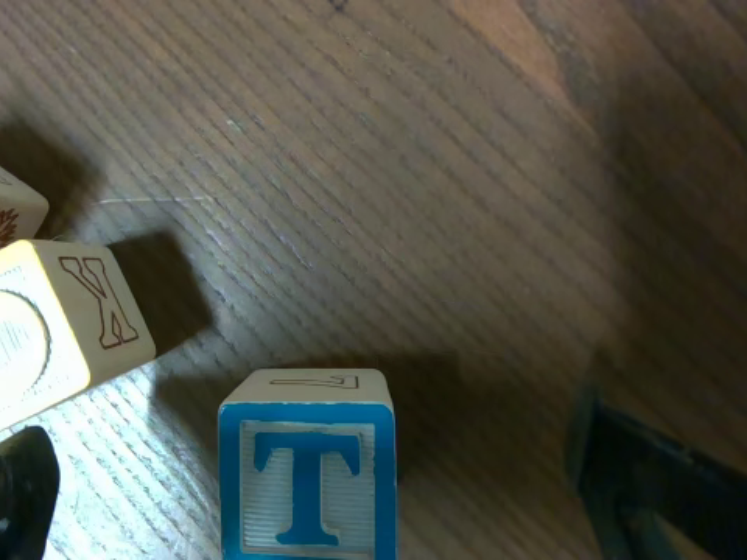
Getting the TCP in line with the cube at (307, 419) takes 0.1cm right and 1.5cm up.
